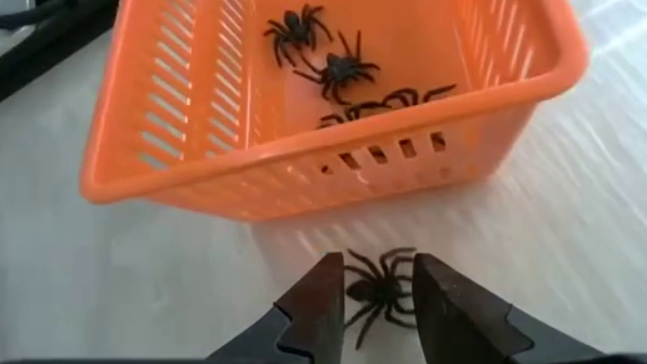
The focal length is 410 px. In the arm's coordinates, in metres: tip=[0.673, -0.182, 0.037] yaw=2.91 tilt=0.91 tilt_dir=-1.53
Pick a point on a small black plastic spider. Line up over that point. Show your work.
Small black plastic spider: at (381, 289)
Where the gripper would land: (399, 294)
Offset right in the picture ~ -0.006 m
Offset up in the picture ~ 0.003 m
Picture right, in the arm's axes = (cos(yaw), sin(yaw)) = (cos(2.91), sin(2.91)) = (-0.973, 0.230)
Picture up, in the arm's axes = (-sin(yaw), cos(yaw)) = (-0.230, -0.973)
Move = offset right * picture right + offset up * picture up = -0.006 * (-0.973, 0.230) + 0.003 * (-0.230, -0.973) = (0.005, -0.004) m
Goal = tip + move = (0.673, -0.182) + (0.005, -0.004) = (0.678, -0.186) m
Distance to move = sqrt(0.005**2 + (-0.004)**2) = 0.006 m
Lined up already (within 0.02 m)? 0.006 < 0.02, so yes
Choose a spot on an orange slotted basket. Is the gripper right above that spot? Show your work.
Orange slotted basket: at (326, 173)
Where the gripper would land: (399, 294)
Offset right in the picture ~ -0.008 m
Offset up in the picture ~ 0.021 m
Picture right, in the arm's axes = (cos(yaw), sin(yaw)) = (cos(2.91), sin(2.91)) = (-0.973, 0.230)
Picture up, in the arm's axes = (-sin(yaw), cos(yaw)) = (-0.230, -0.973)
Move = offset right * picture right + offset up * picture up = -0.008 * (-0.973, 0.230) + 0.021 * (-0.230, -0.973) = (0.003, -0.022) m
Goal = tip + move = (0.673, -0.182) + (0.003, -0.022) = (0.676, -0.204) m
Distance to move = sqrt(0.003**2 + (-0.022)**2) = 0.022 m
Lined up (within 0.02 m)? 0.022 >= 0.02, so no
